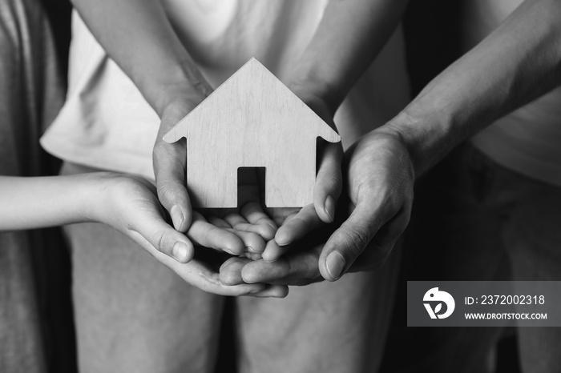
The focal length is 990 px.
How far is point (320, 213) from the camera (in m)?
0.727
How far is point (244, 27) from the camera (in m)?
0.838
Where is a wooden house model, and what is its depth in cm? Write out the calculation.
Pixel: (252, 140)
Edges: (165, 140), (333, 130)
Span in pixels = √((333 - 165)² + (140 - 130)²) = 168 px
Real span ≈ 13.0 cm
Distance from the camera = focal length · real span / span in pixels = 990 · 13.0 / 168 = 76.6 cm
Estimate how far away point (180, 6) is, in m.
0.857
